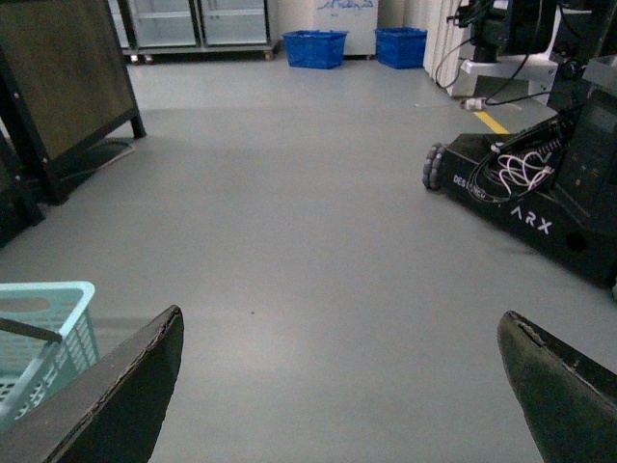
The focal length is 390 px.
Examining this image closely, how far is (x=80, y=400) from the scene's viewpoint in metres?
0.066

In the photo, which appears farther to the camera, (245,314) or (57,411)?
(245,314)

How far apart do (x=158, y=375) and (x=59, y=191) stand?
1469 millimetres

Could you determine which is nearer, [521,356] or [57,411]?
[57,411]

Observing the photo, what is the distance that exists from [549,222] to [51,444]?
3.495 ft

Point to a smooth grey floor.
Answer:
(290, 241)

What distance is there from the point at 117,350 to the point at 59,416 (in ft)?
0.056

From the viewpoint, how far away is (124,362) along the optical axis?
7.5 centimetres

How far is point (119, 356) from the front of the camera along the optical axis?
0.251 ft

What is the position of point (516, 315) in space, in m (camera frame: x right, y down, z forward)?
(0.051, 0.020, 0.095)

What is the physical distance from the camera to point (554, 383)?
0.259 ft

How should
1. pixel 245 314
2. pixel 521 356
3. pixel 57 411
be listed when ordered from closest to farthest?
pixel 57 411
pixel 521 356
pixel 245 314

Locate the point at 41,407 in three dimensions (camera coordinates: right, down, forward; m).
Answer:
(-0.045, 0.029, 0.064)

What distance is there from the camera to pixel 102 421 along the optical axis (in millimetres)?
66

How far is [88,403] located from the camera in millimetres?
65

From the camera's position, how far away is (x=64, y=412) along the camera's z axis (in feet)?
0.208

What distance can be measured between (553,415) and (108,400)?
0.088 metres

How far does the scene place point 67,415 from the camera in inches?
2.48
